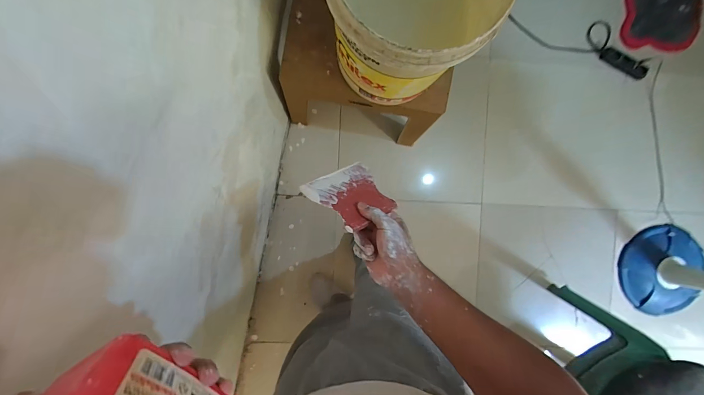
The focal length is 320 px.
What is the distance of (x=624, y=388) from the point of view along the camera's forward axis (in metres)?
0.852

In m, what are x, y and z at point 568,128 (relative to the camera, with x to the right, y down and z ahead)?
(0.964, -0.305, 1.418)

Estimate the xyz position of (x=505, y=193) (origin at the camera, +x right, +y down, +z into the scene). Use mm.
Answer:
(650, -18, 1347)

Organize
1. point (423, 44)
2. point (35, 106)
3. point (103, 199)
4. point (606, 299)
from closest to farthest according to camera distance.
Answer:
1. point (35, 106)
2. point (103, 199)
3. point (423, 44)
4. point (606, 299)

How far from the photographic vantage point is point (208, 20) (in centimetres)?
48.8

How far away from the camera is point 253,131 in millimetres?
835

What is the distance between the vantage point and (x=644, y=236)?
1.369 m

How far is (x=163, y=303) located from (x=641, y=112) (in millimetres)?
1776

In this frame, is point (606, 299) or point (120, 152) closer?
point (120, 152)

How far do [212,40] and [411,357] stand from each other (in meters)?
0.605

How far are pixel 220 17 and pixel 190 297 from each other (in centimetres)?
51.2

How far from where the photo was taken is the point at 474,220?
1.348 meters

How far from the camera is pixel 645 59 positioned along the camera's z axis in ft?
4.147

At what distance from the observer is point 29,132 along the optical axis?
0.245m

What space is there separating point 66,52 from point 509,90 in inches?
56.17

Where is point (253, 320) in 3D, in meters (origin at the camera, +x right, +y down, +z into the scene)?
(-0.406, 0.511, 1.321)

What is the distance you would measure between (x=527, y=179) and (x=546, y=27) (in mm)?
857

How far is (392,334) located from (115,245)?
44.7cm

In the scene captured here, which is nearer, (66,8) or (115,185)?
(66,8)

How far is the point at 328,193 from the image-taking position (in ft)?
1.553

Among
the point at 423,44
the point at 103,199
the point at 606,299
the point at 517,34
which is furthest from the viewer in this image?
the point at 606,299

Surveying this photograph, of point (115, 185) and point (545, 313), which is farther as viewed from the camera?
point (545, 313)

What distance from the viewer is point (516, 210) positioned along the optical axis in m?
1.366
